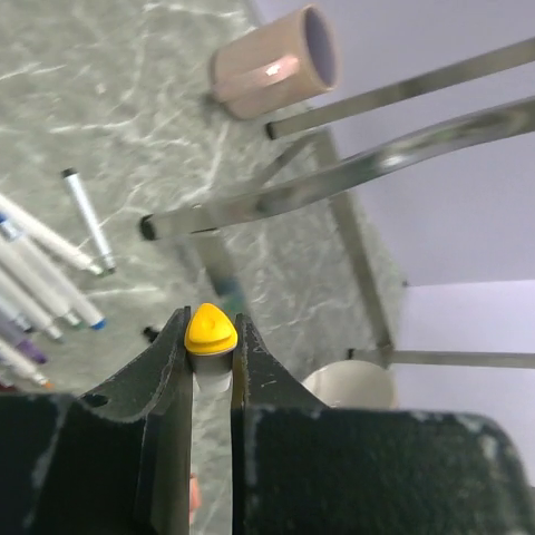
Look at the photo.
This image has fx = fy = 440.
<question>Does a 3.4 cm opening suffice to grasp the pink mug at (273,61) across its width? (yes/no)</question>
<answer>No.</answer>
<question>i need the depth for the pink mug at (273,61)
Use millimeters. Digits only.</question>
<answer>428</answer>
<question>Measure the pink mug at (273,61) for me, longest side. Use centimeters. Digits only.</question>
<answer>14.2</answer>
